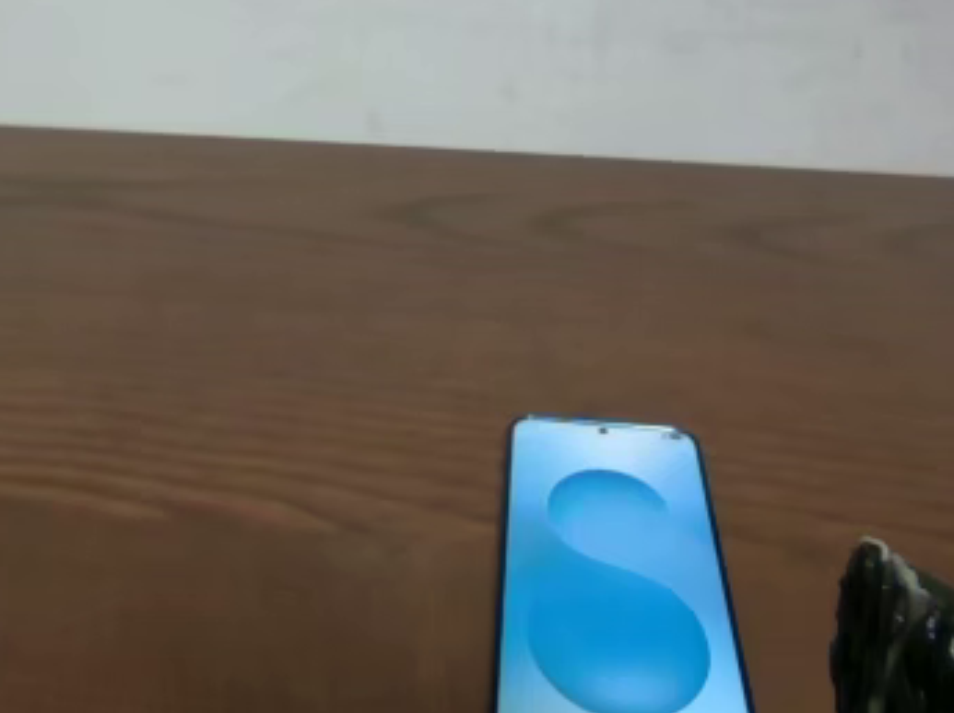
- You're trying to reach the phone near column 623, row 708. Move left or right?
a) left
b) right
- b)
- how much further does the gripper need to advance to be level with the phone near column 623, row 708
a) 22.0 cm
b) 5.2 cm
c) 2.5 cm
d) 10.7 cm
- d)
